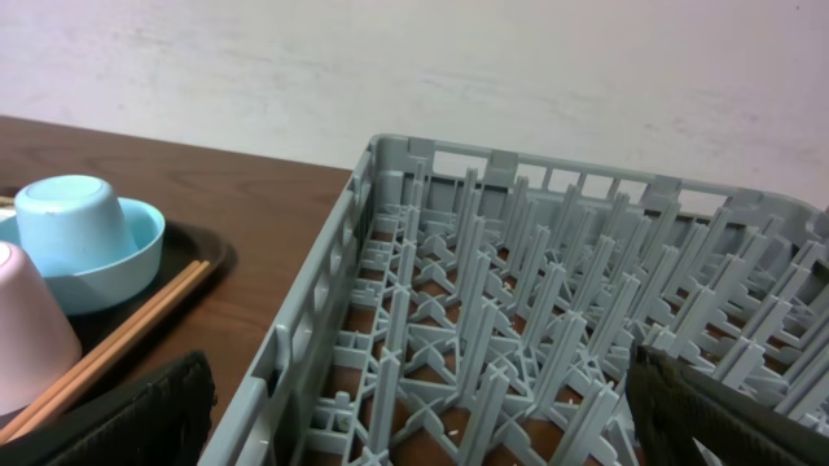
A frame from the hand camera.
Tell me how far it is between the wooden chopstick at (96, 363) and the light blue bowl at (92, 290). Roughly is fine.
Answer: Around 56 millimetres.
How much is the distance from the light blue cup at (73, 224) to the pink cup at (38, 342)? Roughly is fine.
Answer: Around 81 millimetres.
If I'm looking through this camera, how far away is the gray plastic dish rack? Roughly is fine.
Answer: Around 365 millimetres.
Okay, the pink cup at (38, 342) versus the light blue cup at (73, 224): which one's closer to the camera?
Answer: The pink cup.
